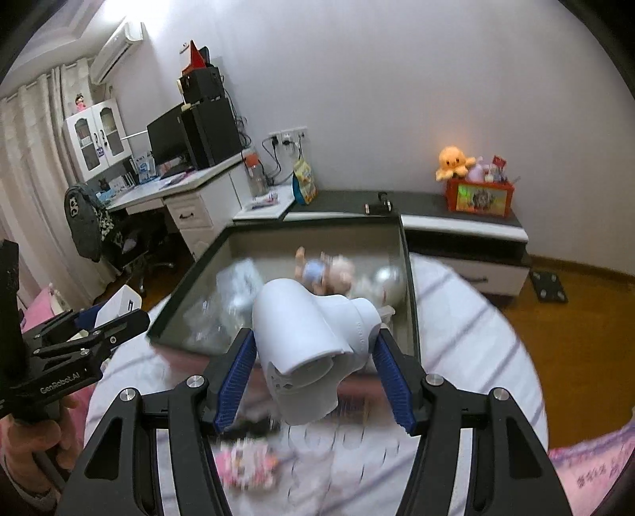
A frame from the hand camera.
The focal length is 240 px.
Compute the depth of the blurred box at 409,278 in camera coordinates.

About 22.9 cm

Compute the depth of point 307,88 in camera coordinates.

About 100.7 cm

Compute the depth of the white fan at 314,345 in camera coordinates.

About 7.6 cm

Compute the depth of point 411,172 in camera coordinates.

About 112.5 cm

